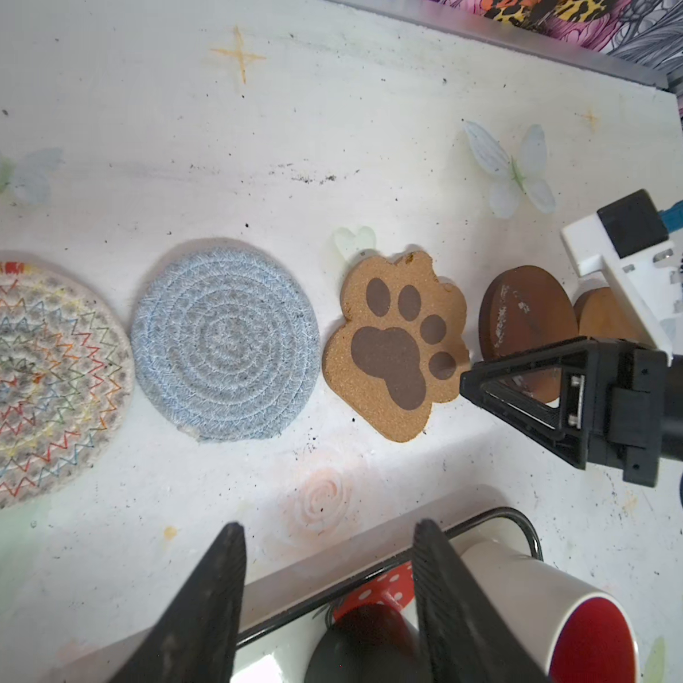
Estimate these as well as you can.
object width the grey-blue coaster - 0.103 metres.
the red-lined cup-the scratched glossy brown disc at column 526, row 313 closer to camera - The red-lined cup.
